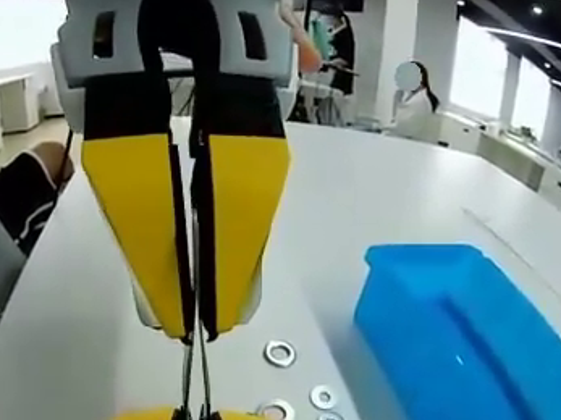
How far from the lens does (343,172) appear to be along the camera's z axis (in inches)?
21.04

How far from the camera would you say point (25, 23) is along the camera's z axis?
299.9 cm

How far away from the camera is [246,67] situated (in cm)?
9.5

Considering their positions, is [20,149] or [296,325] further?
[20,149]

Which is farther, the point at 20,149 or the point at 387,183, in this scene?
the point at 20,149

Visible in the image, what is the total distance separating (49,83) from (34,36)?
712mm

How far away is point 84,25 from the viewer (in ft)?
0.275

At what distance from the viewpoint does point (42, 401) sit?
12.0 cm

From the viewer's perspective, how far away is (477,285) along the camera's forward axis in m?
0.244

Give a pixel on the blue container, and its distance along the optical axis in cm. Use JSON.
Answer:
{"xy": [480, 361], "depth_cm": 20.7}

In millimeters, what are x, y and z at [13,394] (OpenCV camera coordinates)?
(-133, 94, 116)

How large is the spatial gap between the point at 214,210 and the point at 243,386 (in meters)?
0.127

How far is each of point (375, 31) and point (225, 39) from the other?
16.532 feet

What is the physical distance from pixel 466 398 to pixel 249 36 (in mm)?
170

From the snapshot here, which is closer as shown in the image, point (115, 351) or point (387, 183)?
point (115, 351)

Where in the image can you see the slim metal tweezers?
(193,375)

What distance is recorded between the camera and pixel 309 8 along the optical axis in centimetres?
177.2

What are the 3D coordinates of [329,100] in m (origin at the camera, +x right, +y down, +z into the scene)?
(0.390, -0.818, 2.483)

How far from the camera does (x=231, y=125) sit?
85mm
